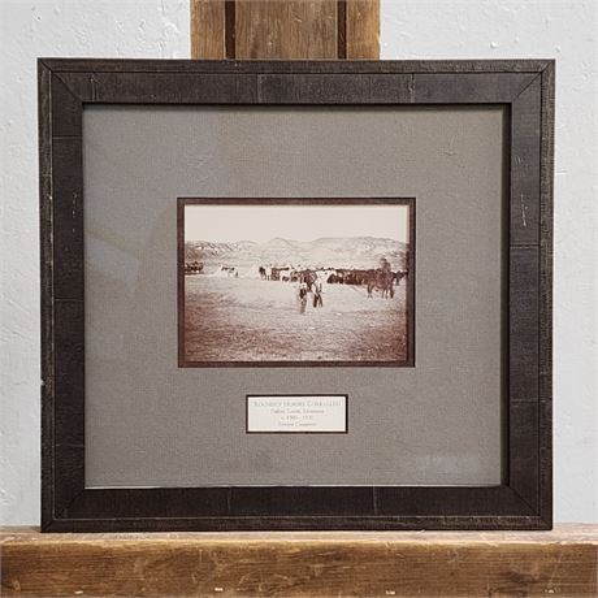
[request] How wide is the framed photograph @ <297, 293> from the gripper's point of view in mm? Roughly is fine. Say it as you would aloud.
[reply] three hundred eighty-six millimetres
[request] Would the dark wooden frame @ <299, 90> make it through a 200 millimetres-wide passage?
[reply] no
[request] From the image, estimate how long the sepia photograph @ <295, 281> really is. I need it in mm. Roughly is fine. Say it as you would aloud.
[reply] one hundred seventy-eight millimetres
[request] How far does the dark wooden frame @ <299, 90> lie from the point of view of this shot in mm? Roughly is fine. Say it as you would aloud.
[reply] nine hundred forty millimetres
